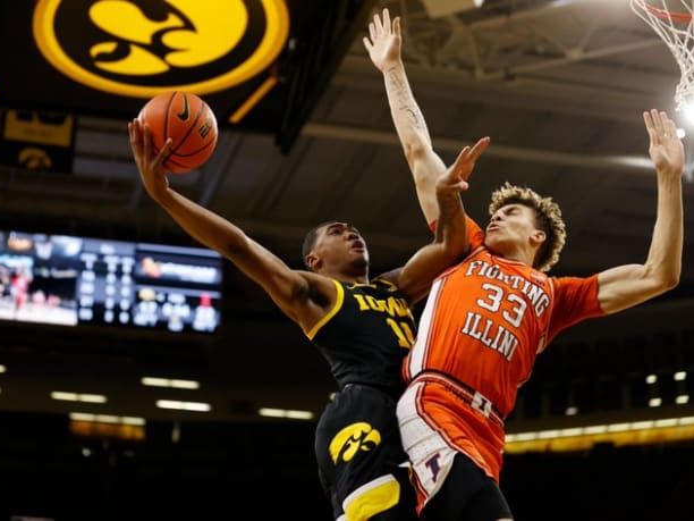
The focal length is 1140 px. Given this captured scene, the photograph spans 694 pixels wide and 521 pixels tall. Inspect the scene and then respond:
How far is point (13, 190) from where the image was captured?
1489 centimetres

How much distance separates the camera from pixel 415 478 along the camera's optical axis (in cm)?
380

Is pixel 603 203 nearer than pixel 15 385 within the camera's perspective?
Yes

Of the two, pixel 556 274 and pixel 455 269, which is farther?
pixel 556 274

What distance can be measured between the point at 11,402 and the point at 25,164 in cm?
882

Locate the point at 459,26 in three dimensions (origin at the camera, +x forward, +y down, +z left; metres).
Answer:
(10.59, -2.17, -1.05)

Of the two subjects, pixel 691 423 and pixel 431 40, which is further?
pixel 691 423

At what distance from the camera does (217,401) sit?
713 inches

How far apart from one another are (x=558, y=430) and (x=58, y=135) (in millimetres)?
9854

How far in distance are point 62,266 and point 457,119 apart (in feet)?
15.4

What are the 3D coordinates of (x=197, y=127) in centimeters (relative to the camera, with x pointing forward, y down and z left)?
(439, -51, 57)

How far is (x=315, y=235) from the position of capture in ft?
15.9

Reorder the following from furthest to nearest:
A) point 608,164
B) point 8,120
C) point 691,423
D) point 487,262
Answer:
point 691,423, point 608,164, point 8,120, point 487,262

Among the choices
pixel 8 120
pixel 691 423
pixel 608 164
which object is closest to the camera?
pixel 8 120

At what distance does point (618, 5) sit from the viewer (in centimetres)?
1032

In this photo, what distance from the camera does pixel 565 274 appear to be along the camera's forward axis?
54.4 feet

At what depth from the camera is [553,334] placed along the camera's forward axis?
4.39 meters

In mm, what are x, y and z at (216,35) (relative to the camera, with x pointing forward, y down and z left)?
(7613, -1501, 875)

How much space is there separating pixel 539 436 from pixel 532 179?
15.6 ft

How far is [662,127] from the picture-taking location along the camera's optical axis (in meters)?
4.44

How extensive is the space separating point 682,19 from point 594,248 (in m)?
9.74

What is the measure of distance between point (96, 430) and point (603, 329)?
810 cm

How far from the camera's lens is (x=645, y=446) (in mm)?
16172
